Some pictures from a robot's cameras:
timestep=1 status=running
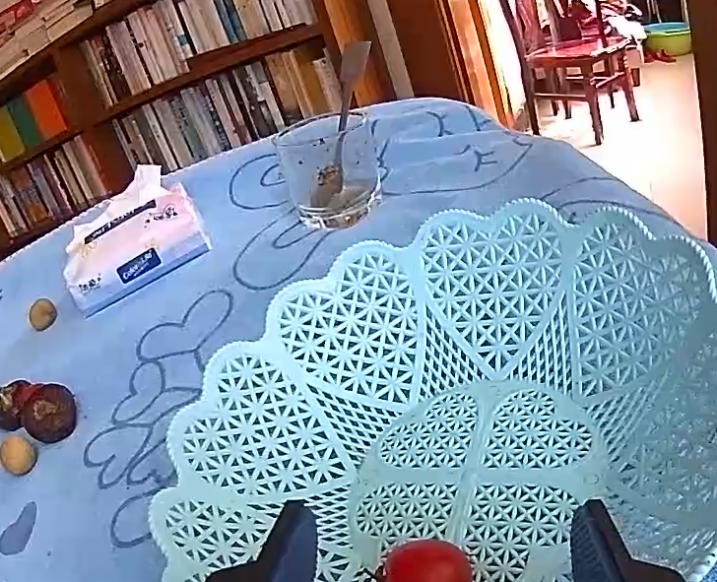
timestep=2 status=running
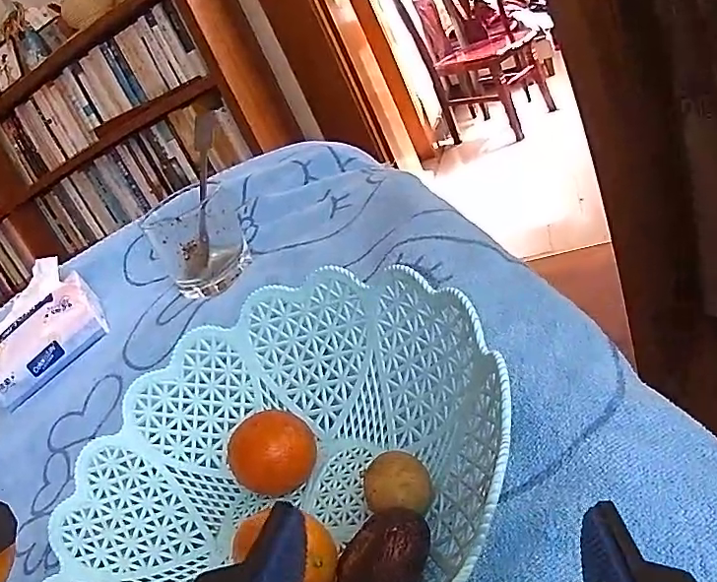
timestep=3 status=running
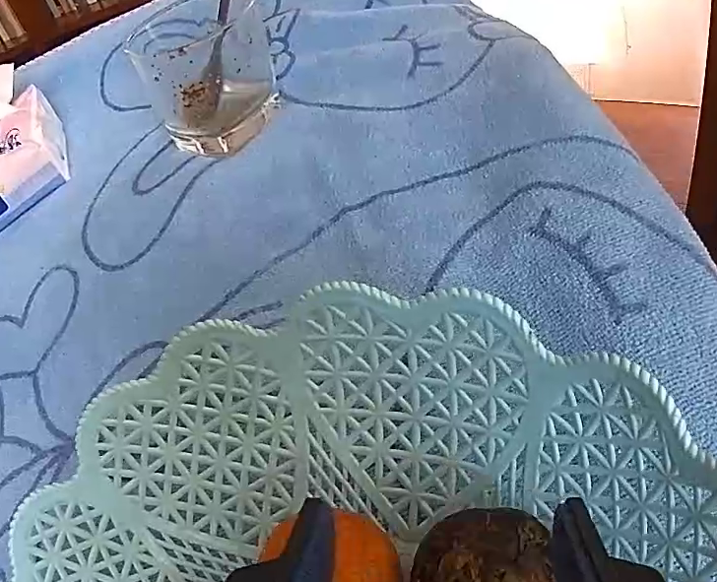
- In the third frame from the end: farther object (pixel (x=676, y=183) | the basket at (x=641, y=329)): pixel (x=676, y=183)
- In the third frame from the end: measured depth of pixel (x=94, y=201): 1.83 metres
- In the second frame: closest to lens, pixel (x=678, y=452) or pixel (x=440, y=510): pixel (x=678, y=452)
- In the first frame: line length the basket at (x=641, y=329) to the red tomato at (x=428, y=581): 0.12 metres
